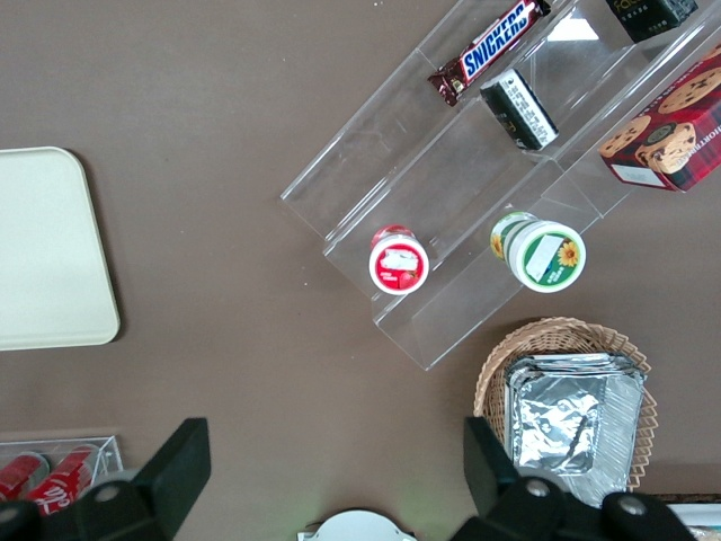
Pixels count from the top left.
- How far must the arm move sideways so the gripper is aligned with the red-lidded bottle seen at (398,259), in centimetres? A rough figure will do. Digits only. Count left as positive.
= -4
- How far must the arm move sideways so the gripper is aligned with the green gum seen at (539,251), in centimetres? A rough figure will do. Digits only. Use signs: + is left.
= -14
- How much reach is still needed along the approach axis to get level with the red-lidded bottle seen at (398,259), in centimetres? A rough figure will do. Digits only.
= 25
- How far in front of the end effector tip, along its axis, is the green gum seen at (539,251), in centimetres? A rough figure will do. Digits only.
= 19
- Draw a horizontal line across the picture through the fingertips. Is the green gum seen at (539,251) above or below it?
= above
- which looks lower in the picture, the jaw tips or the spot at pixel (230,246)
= the jaw tips
